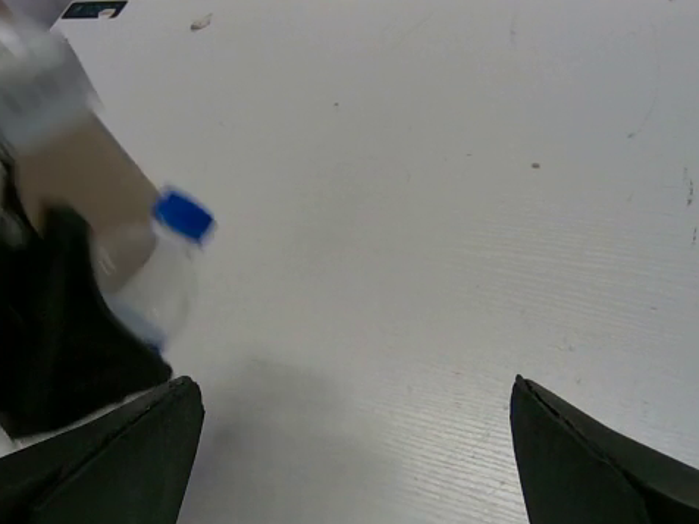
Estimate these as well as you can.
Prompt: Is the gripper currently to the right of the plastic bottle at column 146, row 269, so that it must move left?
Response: yes

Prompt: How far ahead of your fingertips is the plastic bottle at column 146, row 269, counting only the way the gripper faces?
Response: 283 mm

